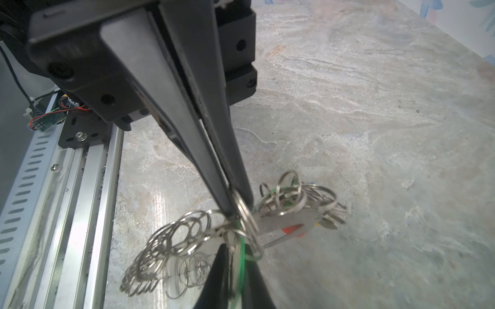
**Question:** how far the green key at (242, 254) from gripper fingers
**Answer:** Distance is 1.3 centimetres.

